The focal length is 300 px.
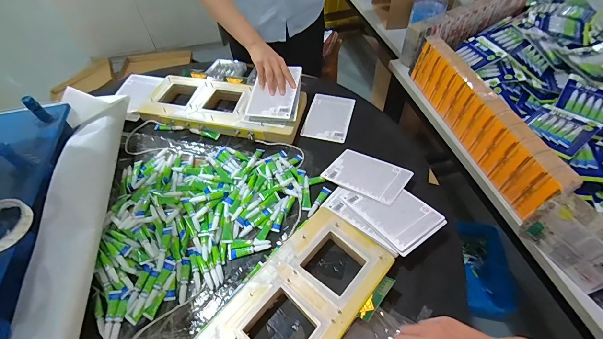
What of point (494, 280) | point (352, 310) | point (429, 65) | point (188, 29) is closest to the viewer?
point (352, 310)

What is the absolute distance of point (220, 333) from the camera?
46.3 centimetres

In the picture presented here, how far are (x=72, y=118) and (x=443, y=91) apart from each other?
88.0 cm

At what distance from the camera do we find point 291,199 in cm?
63.9

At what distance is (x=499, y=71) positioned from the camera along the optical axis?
31.26 inches

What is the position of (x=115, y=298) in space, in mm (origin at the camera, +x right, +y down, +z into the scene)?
(-328, 226, 527)

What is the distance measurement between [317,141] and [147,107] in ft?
1.497

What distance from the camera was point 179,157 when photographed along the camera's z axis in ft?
2.347

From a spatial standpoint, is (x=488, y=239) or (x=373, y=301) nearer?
(x=373, y=301)

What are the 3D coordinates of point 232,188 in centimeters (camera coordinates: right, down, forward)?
(-14.7, 4.1, 64.2)

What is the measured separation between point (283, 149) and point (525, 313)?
3.824 ft

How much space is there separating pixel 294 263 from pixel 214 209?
207 millimetres

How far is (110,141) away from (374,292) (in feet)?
2.114

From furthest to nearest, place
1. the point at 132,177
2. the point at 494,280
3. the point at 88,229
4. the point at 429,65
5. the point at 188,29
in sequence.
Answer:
1. the point at 188,29
2. the point at 494,280
3. the point at 429,65
4. the point at 132,177
5. the point at 88,229

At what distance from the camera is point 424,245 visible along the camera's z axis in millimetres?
578

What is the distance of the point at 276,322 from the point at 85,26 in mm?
2675

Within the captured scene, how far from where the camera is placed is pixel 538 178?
1.810 feet

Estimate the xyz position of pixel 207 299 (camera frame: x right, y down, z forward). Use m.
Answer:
(-0.167, 0.232, 0.532)

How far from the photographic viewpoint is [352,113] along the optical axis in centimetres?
80.5

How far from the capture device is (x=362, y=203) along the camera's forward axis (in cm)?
60.0

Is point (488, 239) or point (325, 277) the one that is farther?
point (488, 239)

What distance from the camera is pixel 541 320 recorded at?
1109 mm
